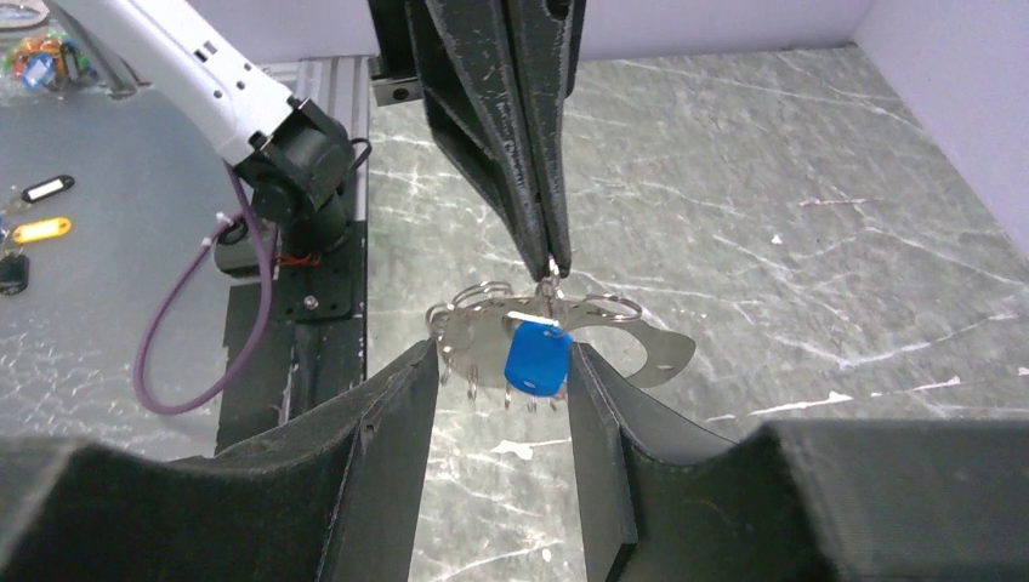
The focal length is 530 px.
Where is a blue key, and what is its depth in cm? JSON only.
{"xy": [541, 344], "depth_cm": 18.1}
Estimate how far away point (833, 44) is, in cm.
78.7
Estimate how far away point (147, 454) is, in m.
0.421
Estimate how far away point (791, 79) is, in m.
0.714
